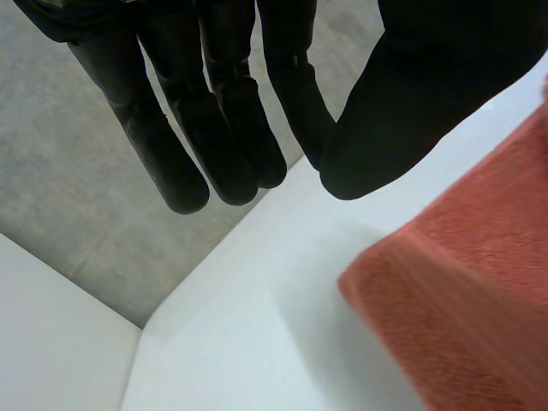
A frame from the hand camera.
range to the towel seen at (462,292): 16.5 centimetres
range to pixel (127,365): 46.0 centimetres
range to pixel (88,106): 48.6 centimetres
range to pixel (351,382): 18.5 centimetres
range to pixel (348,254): 27.4 centimetres
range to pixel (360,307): 21.3 centimetres
